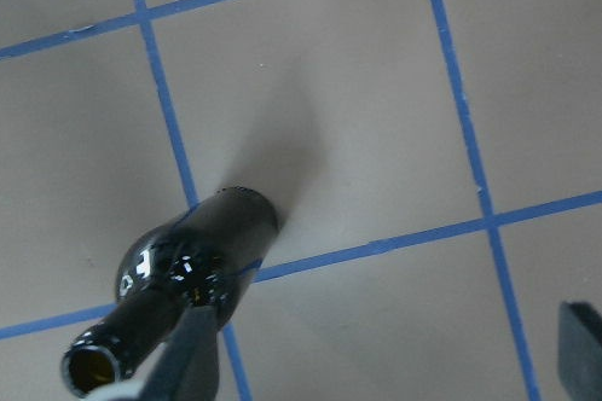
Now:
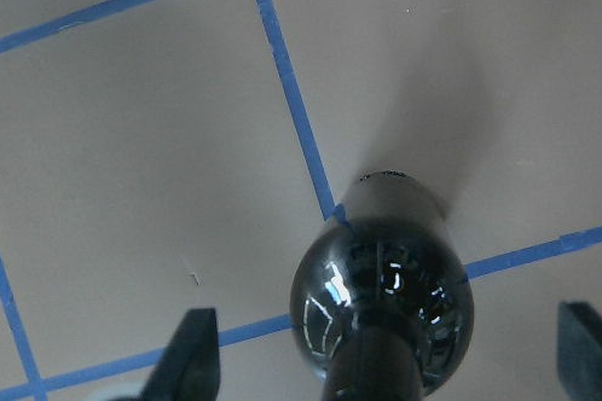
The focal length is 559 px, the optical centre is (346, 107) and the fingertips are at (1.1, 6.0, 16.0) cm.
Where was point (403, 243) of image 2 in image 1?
[197, 245]
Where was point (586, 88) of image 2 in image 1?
[393, 131]
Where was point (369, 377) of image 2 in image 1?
[128, 318]
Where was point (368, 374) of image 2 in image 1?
[129, 316]
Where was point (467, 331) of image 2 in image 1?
[233, 299]
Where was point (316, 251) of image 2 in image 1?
[139, 242]
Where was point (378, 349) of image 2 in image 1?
[145, 302]
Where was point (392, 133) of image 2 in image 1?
[245, 158]
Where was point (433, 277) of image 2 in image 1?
[211, 268]
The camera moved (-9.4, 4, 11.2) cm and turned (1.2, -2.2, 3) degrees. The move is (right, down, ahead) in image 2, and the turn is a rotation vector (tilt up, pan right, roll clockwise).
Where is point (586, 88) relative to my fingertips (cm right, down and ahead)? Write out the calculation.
Match in image 1: (393, 131)
Lens distortion: small
Corrected for the turn = (393, 131) rotated by (-1.2, 2.2, -3) degrees = (416, 140)
Parallax in x = 416 − 586 = -170 px
Pixels from centre = 416 − 346 = 70 px
Depth = (focal length × move right − pixels from centre × move ahead) / parallax = (559 × (-9.4) − 70 × 11.2) / (-170) = (-5254.6 − 784) / (-170) = -6038.6 / (-170) = 35.5 cm
Right of the camera = (x − centre x) × depth / focal length = (586 − 346) × 35.5 / 559 = 15.2 cm
Down from the camera = (y − centre y) × depth / focal length = (88 − 107) × 35.5 / 559 = -1.2 cm
From the fingertips = (right, down, depth) − fingertips = (15.2, -1.2, 35.5) − (1.1, 6.0, 16.0) = (14.1, -7.2, 19.5) cm
Would closing now pinch that exact spot? no
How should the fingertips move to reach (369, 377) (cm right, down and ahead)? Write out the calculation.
Match in image 1: (128, 318)
Lens distortion: small
Corrected for the turn = (128, 318) rotated by (-1.2, 2.2, -3) degrees = (162, 339)
Parallax in x = 162 − 369 = -207 px
Pixels from centre = 162 − 346 = -184 px
Depth = (focal length × move right − pixels from centre × move ahead) / parallax = (559 × (-9.4) − (-184) × 11.2) / (-207) = (-5254.6 − (-2060.8)) / (-207) = -3193.8 / (-207) = 15.4 cm
Right of the camera = (x − centre x) × depth / focal length = (369 − 346) × 15.4 / 559 = 0.6 cm
Down from the camera = (y − centre y) × depth / focal length = (377 − 107) × 15.4 / 559 = 7.4 cm
From the fingertips = (right, down, depth) − fingertips = (0.6, 7.4, 15.4) − (1.1, 6.0, 16.0) = (-0.5, 1.4, -0.6) cm
Would closing now pinch that exact spot? maybe
